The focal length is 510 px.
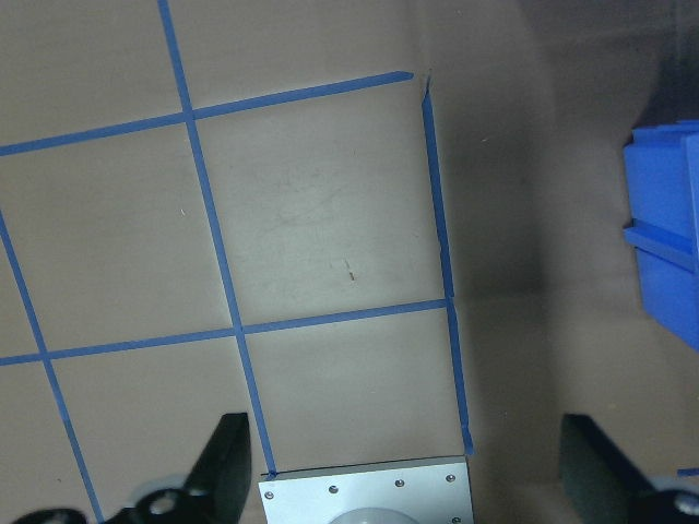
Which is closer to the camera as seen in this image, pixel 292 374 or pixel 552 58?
pixel 552 58

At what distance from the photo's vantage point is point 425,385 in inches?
22.22

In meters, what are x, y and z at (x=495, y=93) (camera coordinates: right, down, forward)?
(0.134, -0.161, 0.480)

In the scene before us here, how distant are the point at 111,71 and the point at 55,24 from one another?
0.069 m

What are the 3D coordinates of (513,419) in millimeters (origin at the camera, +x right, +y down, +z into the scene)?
(179, 177, 568)

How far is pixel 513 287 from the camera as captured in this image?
528 millimetres

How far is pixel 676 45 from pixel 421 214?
27.6 cm

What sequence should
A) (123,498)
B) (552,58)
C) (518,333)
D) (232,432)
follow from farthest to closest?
(123,498)
(518,333)
(552,58)
(232,432)

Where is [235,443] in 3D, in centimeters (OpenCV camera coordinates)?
(-3.0, 4.6, 12.7)

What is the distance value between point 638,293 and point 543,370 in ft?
0.413

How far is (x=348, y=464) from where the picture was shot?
598mm

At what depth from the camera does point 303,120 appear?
50.0cm

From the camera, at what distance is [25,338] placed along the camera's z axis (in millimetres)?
584

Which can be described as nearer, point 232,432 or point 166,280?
point 232,432

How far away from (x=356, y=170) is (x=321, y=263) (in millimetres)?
104

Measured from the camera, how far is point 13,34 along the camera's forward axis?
1.630ft

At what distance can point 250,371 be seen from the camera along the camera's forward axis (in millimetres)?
576

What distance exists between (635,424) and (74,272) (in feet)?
2.109

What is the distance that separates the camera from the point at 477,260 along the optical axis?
1.717 ft

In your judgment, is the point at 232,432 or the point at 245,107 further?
the point at 245,107

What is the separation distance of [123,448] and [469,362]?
16.78 inches

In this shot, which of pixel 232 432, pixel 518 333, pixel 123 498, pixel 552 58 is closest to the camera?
pixel 232 432

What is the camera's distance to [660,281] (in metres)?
0.461
